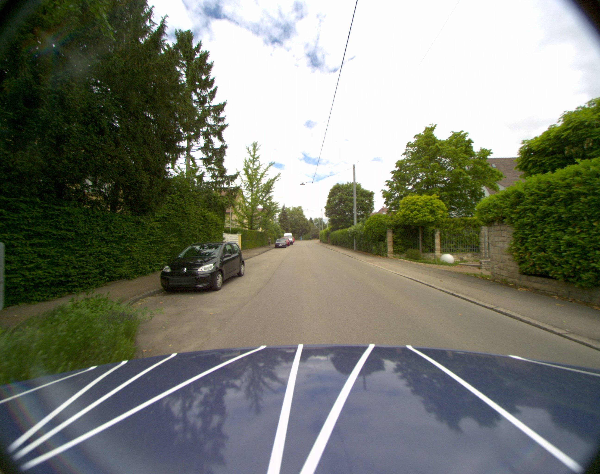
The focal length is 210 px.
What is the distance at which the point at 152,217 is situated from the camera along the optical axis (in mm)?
8479

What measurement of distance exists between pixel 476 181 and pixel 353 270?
43.9 feet

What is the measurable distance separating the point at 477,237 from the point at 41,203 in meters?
20.8

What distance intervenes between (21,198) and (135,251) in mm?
3380

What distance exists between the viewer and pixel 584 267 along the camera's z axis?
14.2 ft

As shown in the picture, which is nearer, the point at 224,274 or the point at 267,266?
the point at 224,274

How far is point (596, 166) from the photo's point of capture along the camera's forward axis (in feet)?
13.6

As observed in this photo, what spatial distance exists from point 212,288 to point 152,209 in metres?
4.41

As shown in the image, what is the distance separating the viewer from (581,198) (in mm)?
4317

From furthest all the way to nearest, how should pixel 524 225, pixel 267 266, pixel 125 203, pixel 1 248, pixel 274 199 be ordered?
1. pixel 274 199
2. pixel 267 266
3. pixel 125 203
4. pixel 524 225
5. pixel 1 248

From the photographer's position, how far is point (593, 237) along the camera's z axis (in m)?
4.14

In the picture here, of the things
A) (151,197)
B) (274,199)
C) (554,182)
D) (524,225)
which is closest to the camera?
(554,182)

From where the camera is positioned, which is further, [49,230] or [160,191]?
[160,191]

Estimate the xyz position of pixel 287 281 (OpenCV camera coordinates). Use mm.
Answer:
(-526, 1623, 8118)

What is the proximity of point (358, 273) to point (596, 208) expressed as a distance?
650cm

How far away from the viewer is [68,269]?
17.4ft

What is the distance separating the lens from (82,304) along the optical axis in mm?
3254

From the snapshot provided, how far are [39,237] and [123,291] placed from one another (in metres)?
2.44

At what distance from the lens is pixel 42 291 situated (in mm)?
4831

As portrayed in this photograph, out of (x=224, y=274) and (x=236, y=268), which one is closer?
(x=224, y=274)

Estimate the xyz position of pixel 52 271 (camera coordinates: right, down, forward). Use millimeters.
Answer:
(-5964, 779, 5056)

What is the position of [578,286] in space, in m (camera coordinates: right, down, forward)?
(5.92, 1.00, 4.51)

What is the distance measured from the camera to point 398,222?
14.7 m
